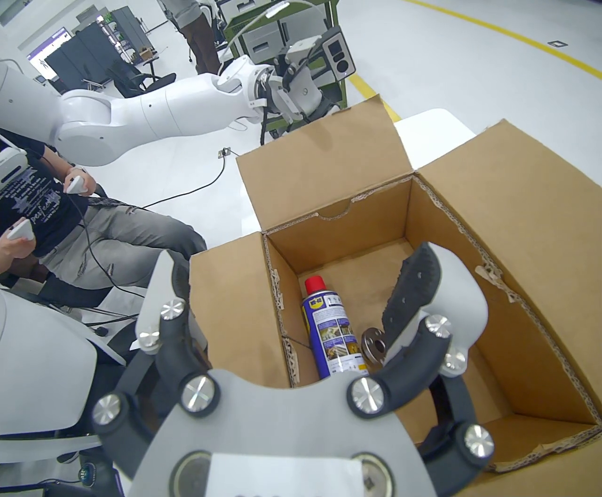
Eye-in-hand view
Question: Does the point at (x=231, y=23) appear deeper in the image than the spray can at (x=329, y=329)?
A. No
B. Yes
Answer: B

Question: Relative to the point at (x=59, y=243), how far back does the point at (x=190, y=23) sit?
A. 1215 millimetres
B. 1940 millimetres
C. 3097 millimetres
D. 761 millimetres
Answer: A

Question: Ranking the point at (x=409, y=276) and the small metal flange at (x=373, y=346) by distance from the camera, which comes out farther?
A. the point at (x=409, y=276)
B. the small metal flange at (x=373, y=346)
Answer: B

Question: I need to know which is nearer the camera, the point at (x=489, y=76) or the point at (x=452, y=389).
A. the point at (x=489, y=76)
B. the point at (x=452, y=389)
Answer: B

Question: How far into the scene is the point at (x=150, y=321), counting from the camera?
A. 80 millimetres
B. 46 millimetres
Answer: A

